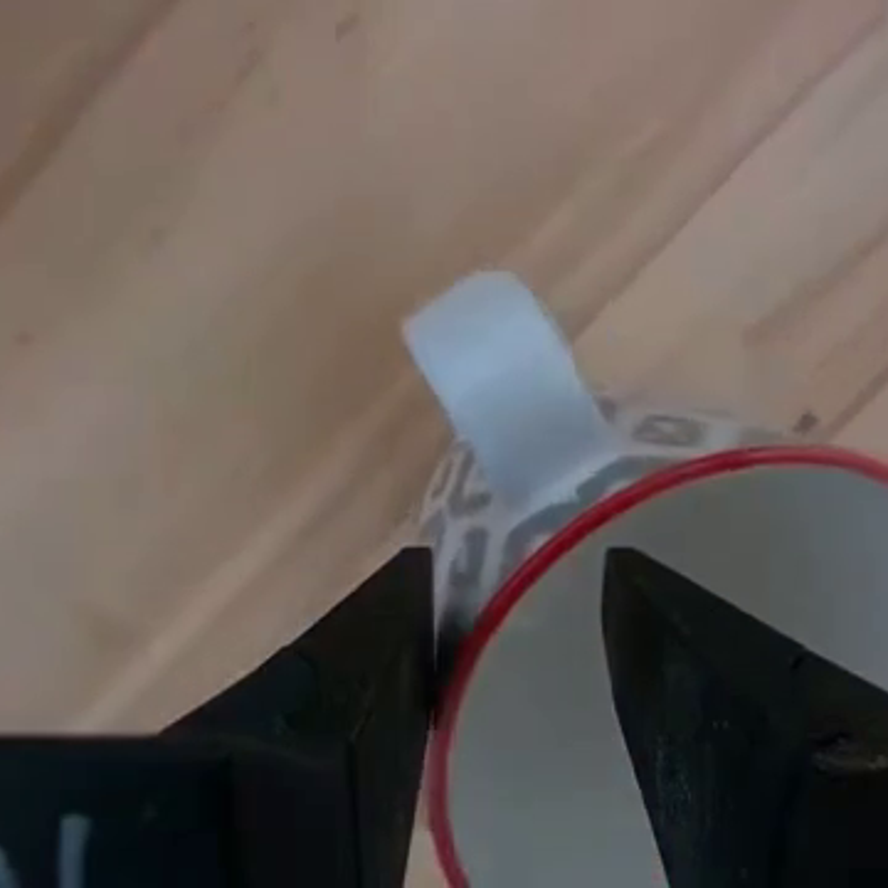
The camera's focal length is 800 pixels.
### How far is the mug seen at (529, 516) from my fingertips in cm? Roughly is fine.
1cm

